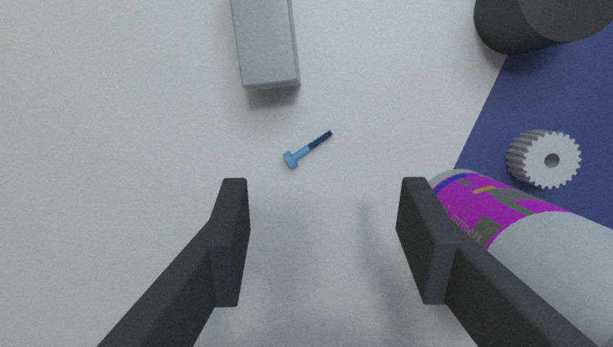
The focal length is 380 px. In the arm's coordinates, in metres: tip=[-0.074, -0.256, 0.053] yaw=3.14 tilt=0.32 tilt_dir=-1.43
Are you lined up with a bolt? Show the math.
Bolt: at (304, 150)
Spot straight below the gripper: (320, 161)
Offset right in the picture ~ -0.010 m
Offset up in the picture ~ 0.009 m
Picture right, in the arm's axes = (cos(yaw), sin(yaw)) = (cos(3.14), sin(3.14)) = (-1.000, 0.002)
Picture up, in the arm's axes = (-sin(yaw), cos(yaw)) = (-0.002, -1.000)
Move = offset right * picture right + offset up * picture up = -0.010 * (-1.000, 0.002) + 0.009 * (-0.002, -1.000) = (0.010, -0.009) m
Goal = tip + move = (-0.074, -0.256) + (0.010, -0.009) = (-0.064, -0.265) m
Length of the move = sqrt(0.010**2 + (-0.009)**2) = 0.013 m
Lined up (within 0.02 m)? 0.013 < 0.02, so yes
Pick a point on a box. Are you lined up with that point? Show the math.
Box: at (266, 43)
Spot straight below the gripper: (320, 161)
Offset right in the picture ~ -0.028 m
Offset up in the picture ~ 0.069 m
Picture right, in the arm's axes = (cos(yaw), sin(yaw)) = (cos(3.14), sin(3.14)) = (-1.000, 0.002)
Picture up, in the arm's axes = (-sin(yaw), cos(yaw)) = (-0.002, -1.000)
Move = offset right * picture right + offset up * picture up = -0.028 * (-1.000, 0.002) + 0.069 * (-0.002, -1.000) = (0.028, -0.069) m
Goal = tip + move = (-0.074, -0.256) + (0.028, -0.069) = (-0.046, -0.325) m
Length of the move = sqrt(0.028**2 + (-0.069)**2) = 0.074 m
Lined up (within 0.02 m)? 0.074 >= 0.02, so no
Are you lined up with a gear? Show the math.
Gear: at (534, 154)
Spot straight below the gripper: (320, 161)
Offset right in the picture ~ 0.129 m
Offset up in the picture ~ 0.008 m
Picture right, in the arm's axes = (cos(yaw), sin(yaw)) = (cos(3.14), sin(3.14)) = (-1.000, 0.002)
Picture up, in the arm's axes = (-sin(yaw), cos(yaw)) = (-0.002, -1.000)
Move = offset right * picture right + offset up * picture up = 0.129 * (-1.000, 0.002) + 0.008 * (-0.002, -1.000) = (-0.129, -0.008) m
Goal = tip + move = (-0.074, -0.256) + (-0.129, -0.008) = (-0.203, -0.264) m
Length of the move = sqrt((-0.129)**2 + (-0.008)**2) = 0.129 m
Lined up (within 0.02 m)? 0.129 >= 0.02, so no
